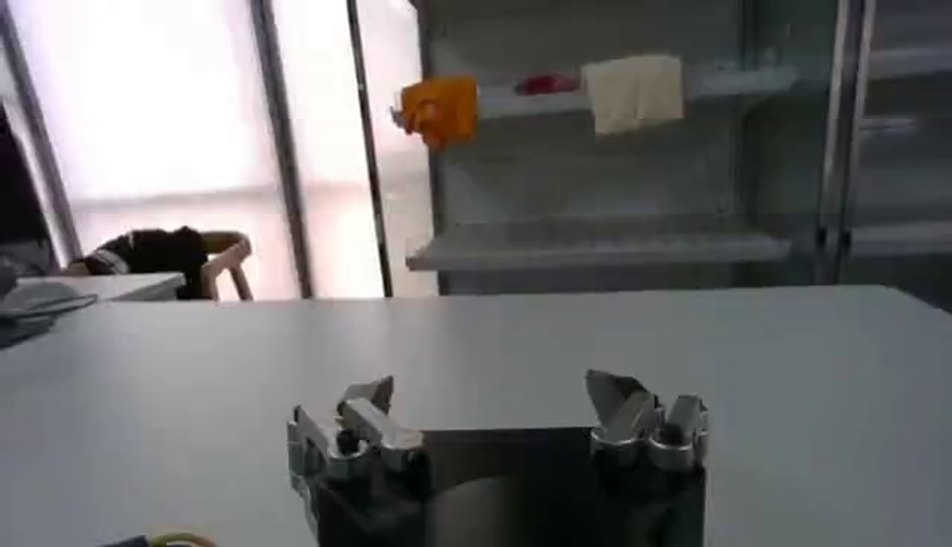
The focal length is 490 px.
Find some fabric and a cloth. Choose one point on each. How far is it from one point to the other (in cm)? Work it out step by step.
Fabric: pixel (150, 251), depth ≈ 181.2 cm
Cloth: pixel (632, 83), depth ≈ 105.7 cm
Difference in the image plane ≈ 158.4 cm
Depth difference = 181.2 − 105.7 = 75.5 cm
Distance = √(difference in the image plane² + depth difference²) = √(158.4² + 75.5²) = 175.5 cm
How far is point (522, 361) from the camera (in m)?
0.468
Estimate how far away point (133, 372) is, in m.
0.530
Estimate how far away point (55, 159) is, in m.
2.201
